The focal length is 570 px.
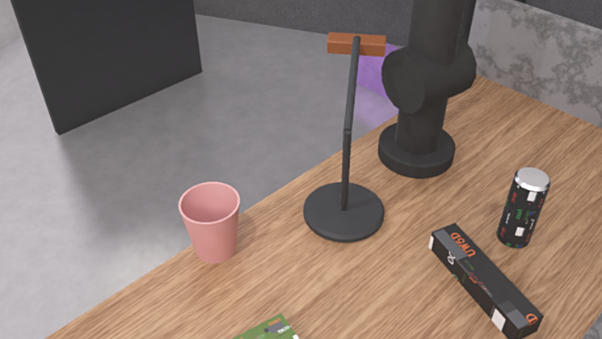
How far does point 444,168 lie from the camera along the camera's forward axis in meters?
1.046

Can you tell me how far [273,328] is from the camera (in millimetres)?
778

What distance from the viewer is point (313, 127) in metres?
2.593

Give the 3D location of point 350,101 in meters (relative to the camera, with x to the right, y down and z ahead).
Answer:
(0.070, -0.096, 0.807)

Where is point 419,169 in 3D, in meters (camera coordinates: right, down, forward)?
(0.215, 0.000, 1.029)

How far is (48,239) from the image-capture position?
6.800ft

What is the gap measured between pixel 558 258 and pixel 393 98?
1.223ft

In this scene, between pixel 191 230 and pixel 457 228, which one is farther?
pixel 457 228

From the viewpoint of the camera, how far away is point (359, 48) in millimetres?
862

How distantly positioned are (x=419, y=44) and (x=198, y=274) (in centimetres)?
50.4

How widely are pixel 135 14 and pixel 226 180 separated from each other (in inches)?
34.45

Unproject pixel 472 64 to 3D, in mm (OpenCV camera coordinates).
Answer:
(289, -177, 954)

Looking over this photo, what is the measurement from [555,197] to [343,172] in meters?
0.415

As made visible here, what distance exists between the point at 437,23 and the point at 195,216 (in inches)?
19.02

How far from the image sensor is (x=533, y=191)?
0.832m

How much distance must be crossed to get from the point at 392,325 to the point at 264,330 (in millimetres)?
182

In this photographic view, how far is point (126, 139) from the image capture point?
8.286ft

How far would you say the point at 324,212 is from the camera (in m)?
0.957

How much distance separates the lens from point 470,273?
0.832 meters
